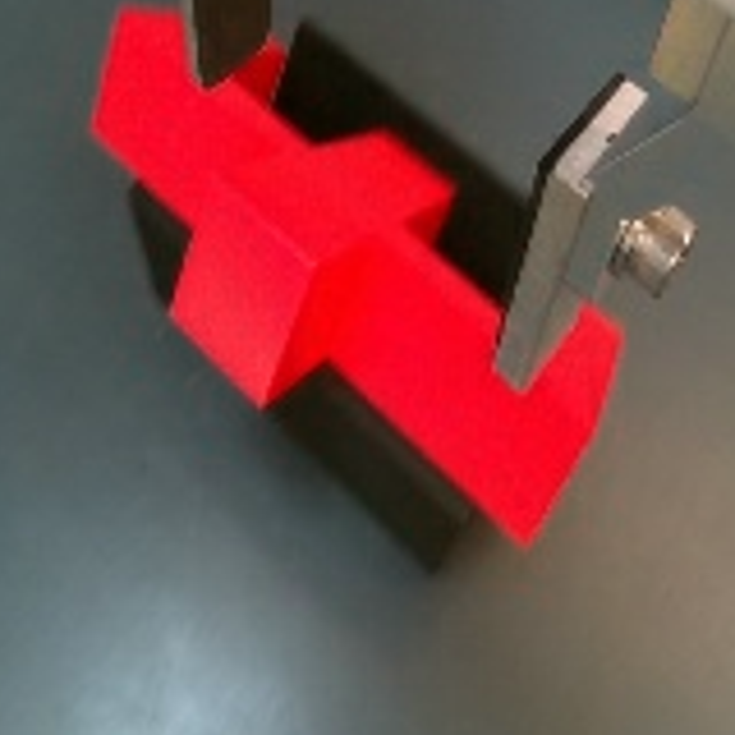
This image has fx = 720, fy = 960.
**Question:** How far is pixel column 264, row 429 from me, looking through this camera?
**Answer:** Roughly 241 millimetres

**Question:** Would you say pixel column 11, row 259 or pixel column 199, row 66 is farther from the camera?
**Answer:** Pixel column 11, row 259

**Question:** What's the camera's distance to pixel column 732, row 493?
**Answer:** Roughly 249 millimetres

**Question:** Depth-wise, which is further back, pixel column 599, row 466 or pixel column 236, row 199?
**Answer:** Pixel column 599, row 466

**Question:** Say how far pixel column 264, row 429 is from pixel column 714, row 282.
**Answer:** Roughly 172 millimetres

